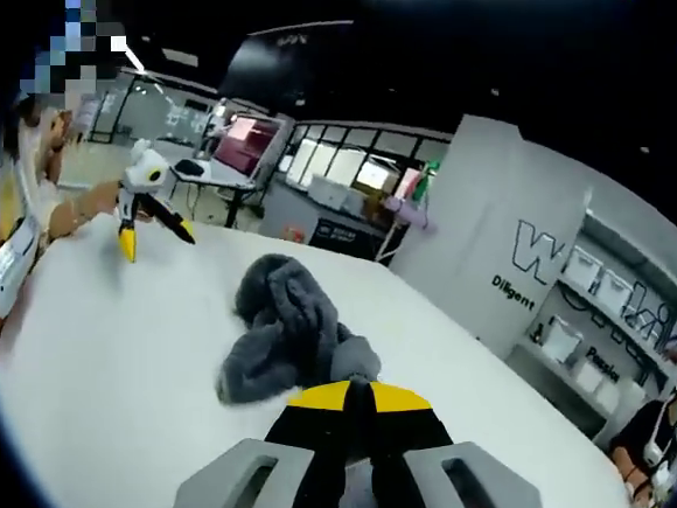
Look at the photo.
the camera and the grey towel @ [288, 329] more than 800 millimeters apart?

No

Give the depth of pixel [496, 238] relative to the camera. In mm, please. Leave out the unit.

2146

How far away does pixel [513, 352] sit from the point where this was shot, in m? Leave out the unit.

1.756

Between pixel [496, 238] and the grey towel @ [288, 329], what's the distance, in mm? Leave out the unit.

2492

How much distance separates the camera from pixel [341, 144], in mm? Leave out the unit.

5243

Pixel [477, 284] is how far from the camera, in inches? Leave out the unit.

87.7

